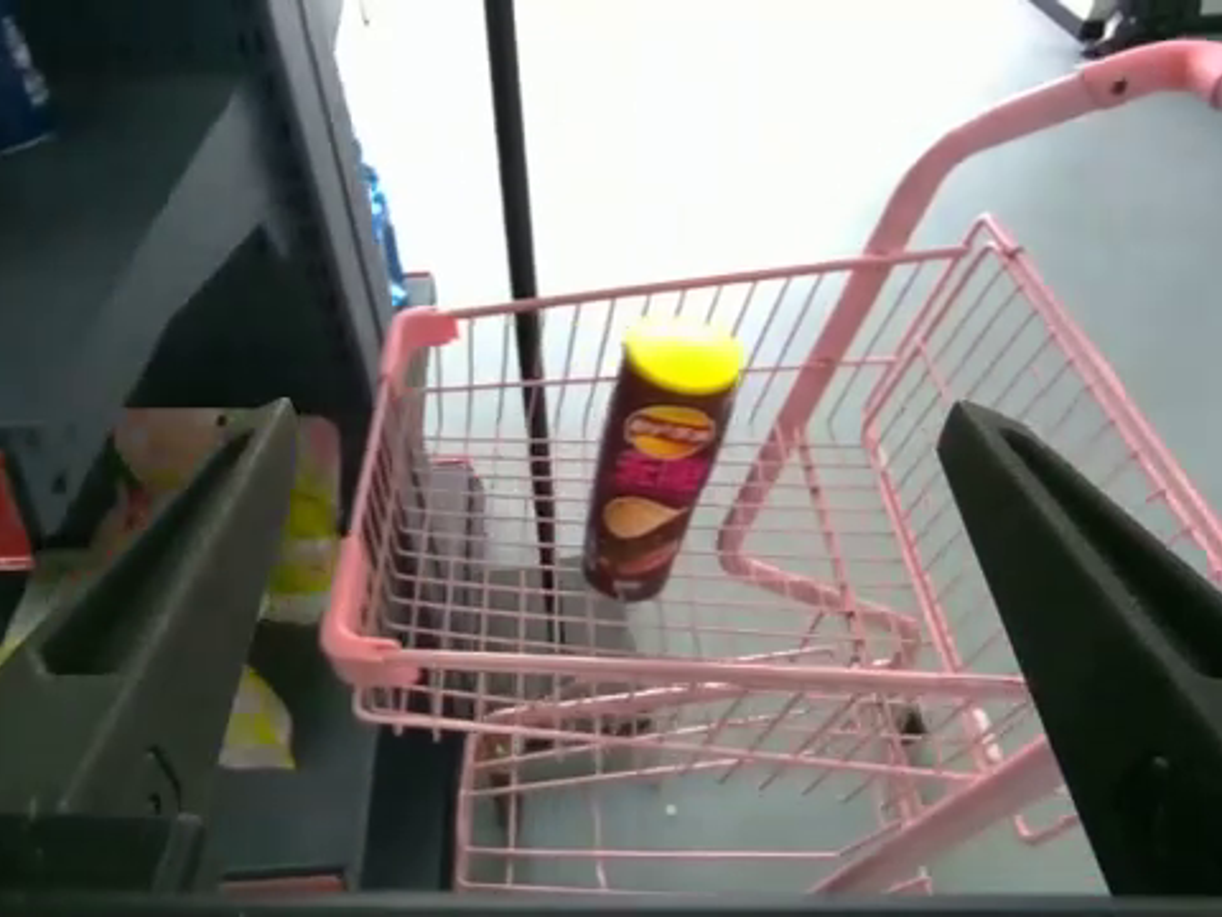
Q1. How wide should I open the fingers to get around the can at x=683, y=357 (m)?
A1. 0.061

